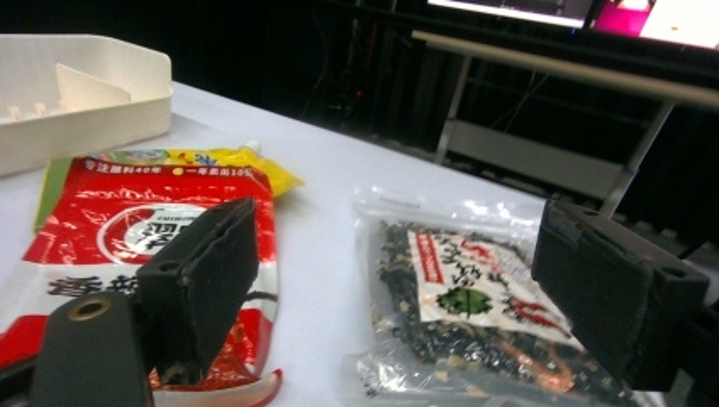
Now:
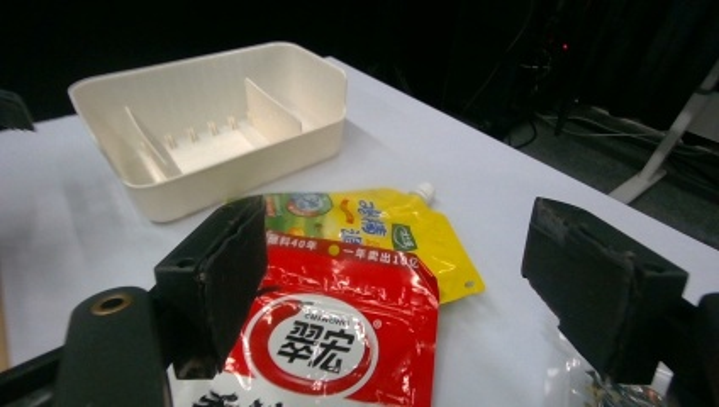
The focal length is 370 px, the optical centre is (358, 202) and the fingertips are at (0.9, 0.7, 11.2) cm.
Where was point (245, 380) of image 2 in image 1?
[103, 266]
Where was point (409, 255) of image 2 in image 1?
[245, 167]
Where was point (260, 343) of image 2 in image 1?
[116, 240]
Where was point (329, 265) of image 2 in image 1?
[175, 182]
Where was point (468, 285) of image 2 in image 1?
[293, 181]
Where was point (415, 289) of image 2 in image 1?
[254, 191]
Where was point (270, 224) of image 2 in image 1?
[111, 162]
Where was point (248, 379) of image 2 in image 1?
[106, 264]
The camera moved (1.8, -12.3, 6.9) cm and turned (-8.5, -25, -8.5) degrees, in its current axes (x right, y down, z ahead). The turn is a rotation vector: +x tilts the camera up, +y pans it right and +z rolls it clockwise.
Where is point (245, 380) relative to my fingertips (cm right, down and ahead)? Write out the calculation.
Same point in image 1: (103, 266)
Lens distortion: small
Corrected for the turn = (103, 266) rotated by (8.5, 25, 8.5) degrees = (295, 183)
Disparity in y = 183 - 380 = -197 px
Pixels from centre = 183 - 202 = -19 px
Depth = (focal length · move down - pixels from centre · move ahead) / disparity = (370 · (-12.3) - (-19) · 6.9) / (-197) = (-4551 - (-131.1)) / (-197) = -4419.9 / (-197) = 22.4 cm
Right of the camera = (x - centre x) · depth / focal length = (245 - 358) · 22.4 / 370 = -6.8 cm
Down from the camera = (y - centre y) · depth / focal length = (380 - 202) · 22.4 / 370 = 10.8 cm
Offset = (right, down, depth) - fingertips = (-6.8, 10.8, 22.4) - (0.9, 0.7, 11.2) = (-7.7, 10.1, 11.2) cm
Between the fingers? no
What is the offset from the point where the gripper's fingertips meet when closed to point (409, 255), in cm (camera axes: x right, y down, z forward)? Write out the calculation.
Same point in image 1: (245, 167)
Lens distortion: small
Corrected for the turn = (245, 167) rotated by (8.5, 25, 8.5) degrees = (420, 107)
Disparity in y = 107 - 255 = -148 px
Pixels from centre = 107 - 202 = -95 px
Depth = (focal length · move down - pixels from centre · move ahead) / disparity = (370 · (-12.3) - (-95) · 6.9) / (-148) = (-4551 - (-655.5)) / (-148) = -3895.5 / (-148) = 26.3 cm
Right of the camera = (x - centre x) · depth / focal length = (409 - 358) · 26.3 / 370 = 3.6 cm
Down from the camera = (y - centre y) · depth / focal length = (255 - 202) · 26.3 / 370 = 3.8 cm
Offset = (right, down, depth) - fingertips = (3.6, 3.8, 26.3) - (0.9, 0.7, 11.2) = (2.7, 3.1, 15.1) cm
Between the fingers? no
